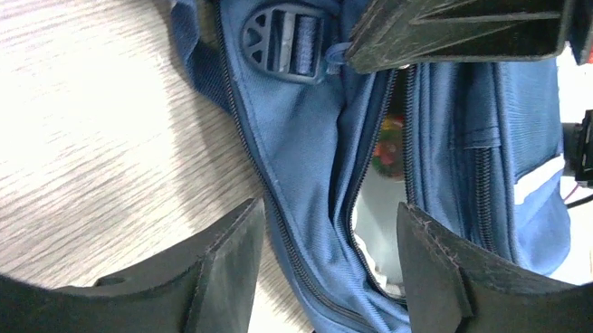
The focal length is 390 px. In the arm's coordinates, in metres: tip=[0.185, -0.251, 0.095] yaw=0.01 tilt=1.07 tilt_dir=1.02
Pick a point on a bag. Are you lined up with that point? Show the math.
Bag: pixel (475, 127)
Going straight down, the gripper lands at: (220, 190)
Offset right in the image ≈ 0.088 m
Offset up in the image ≈ 0.034 m
Image right, in the arm's axes = (cos(yaw), sin(yaw)) = (cos(0.01), sin(0.01)) = (1.000, 0.010)
Image up, in the arm's axes = (-sin(yaw), cos(yaw)) = (-0.010, 1.000)
Move = offset right × image right + offset up × image up = 0.088 × (1.000, 0.010) + 0.034 × (-0.010, 1.000) = (0.088, 0.035) m
New position = tip + move = (0.185, -0.251) + (0.088, 0.035) = (0.273, -0.216) m
Distance to move = √(0.088² + 0.035²) = 0.095 m
Lined up (within 0.02 m)? 0.095 ≥ 0.02, so no
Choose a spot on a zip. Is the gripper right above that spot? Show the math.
Zip: pixel (300, 271)
Going straight down, the gripper lands at: (220, 190)
Offset right in the image ≈ 0.021 m
Offset up in the image ≈ -0.039 m
Image right, in the arm's axes = (cos(yaw), sin(yaw)) = (cos(0.01), sin(0.01)) = (1.000, 0.010)
Image up, in the arm's axes = (-sin(yaw), cos(yaw)) = (-0.010, 1.000)
Move = offset right × image right + offset up × image up = 0.021 × (1.000, 0.010) + (-0.039) × (-0.010, 1.000) = (0.021, -0.039) m
New position = tip + move = (0.185, -0.251) + (0.021, -0.039) = (0.206, -0.290) m
Distance to move = √(0.021² + (-0.039)²) = 0.044 m
Lined up (within 0.02 m)? 0.044 ≥ 0.02, so no
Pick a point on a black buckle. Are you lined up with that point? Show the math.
Black buckle: pixel (286, 28)
Going straight down, the gripper lands at: (220, 190)
Offset right in the image ≈ 0.006 m
Offset up in the image ≈ 0.077 m
Image right, in the arm's axes = (cos(yaw), sin(yaw)) = (cos(0.01), sin(0.01)) = (1.000, 0.010)
Image up, in the arm's axes = (-sin(yaw), cos(yaw)) = (-0.010, 1.000)
Move = offset right × image right + offset up × image up = 0.006 × (1.000, 0.010) + 0.077 × (-0.010, 1.000) = (0.005, 0.077) m
New position = tip + move = (0.185, -0.251) + (0.005, 0.077) = (0.190, -0.174) m
Distance to move = √(0.005² + 0.077²) = 0.077 m
Lined up (within 0.02 m)? 0.077 ≥ 0.02, so no
